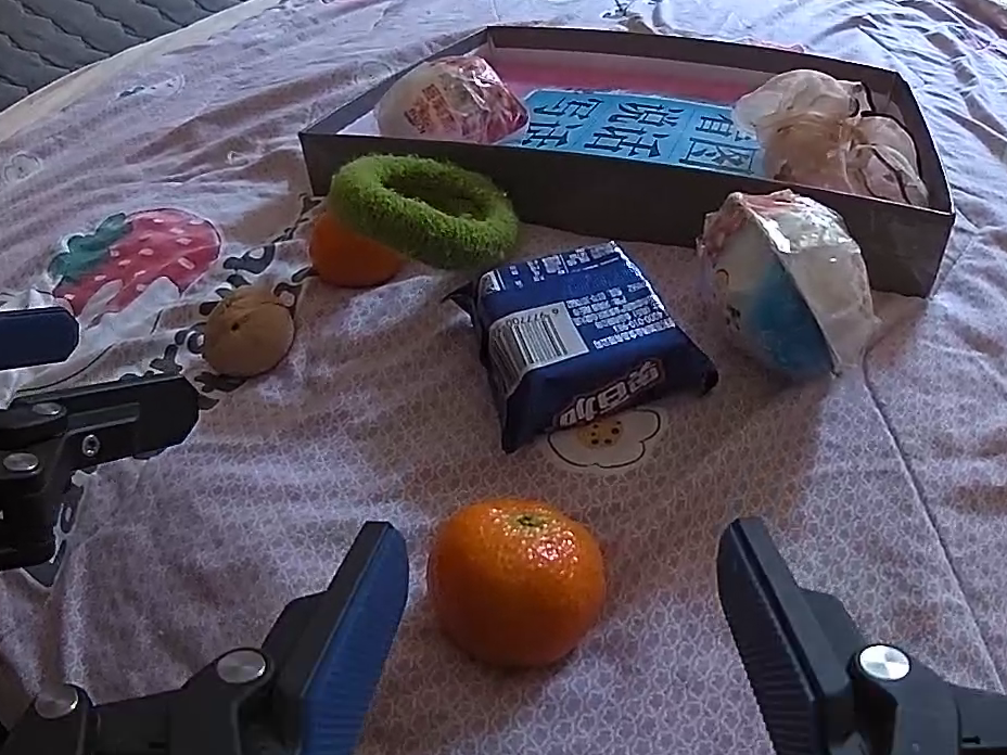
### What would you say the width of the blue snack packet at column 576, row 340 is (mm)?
It measures about 56 mm.

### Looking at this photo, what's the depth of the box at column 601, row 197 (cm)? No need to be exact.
Close to 26 cm.

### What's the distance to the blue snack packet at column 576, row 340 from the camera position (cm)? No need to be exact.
19 cm.

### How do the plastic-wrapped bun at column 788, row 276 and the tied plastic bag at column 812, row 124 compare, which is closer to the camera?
The plastic-wrapped bun is nearer the lens.

